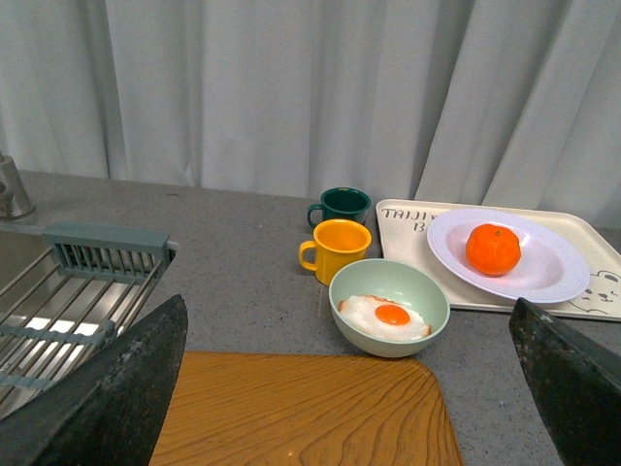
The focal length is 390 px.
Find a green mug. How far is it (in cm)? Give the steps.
Position in the image: (342, 203)
Opposite edges: (308, 209), (370, 204)
Apparent size = sqrt((370 - 308)**2 + (209 - 204)**2) = 62 px
Actual size ~ 9.5 cm
Distance from the camera = focal length * actual size / apparent size = 390 * 9.5 / 62 = 59.8 cm
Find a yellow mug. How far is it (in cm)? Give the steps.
Position in the image: (342, 242)
Opposite edges: (312, 270), (359, 223)
Apparent size = sqrt((359 - 312)**2 + (270 - 223)**2) = 66 px
Actual size ~ 8.9 cm
Distance from the camera = focal length * actual size / apparent size = 390 * 8.9 / 66 = 52.6 cm
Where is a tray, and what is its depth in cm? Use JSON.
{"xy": [243, 408], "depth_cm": 35.6}
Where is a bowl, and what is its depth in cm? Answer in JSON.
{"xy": [400, 282], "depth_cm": 47.9}
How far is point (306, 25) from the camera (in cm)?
56.7
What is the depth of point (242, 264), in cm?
55.6
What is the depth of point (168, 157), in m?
0.721
